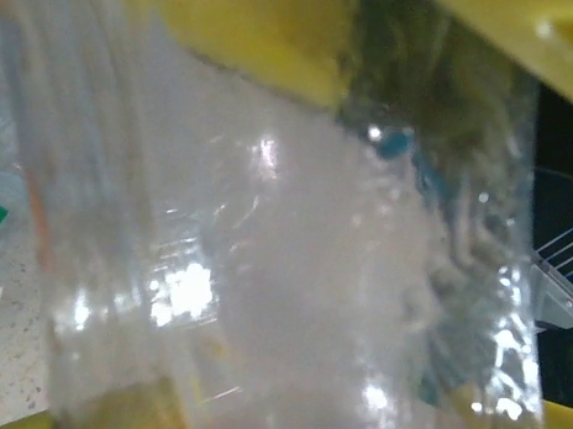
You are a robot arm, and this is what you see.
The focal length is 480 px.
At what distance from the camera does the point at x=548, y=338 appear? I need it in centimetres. 36.1 cm
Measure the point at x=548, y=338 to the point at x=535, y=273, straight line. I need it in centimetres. 29.8 cm
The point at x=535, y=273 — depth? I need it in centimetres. 62.7 cm
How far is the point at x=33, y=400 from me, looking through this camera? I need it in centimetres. 30.0 cm
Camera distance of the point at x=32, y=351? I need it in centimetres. 31.5 cm
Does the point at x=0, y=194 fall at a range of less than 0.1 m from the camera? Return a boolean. False
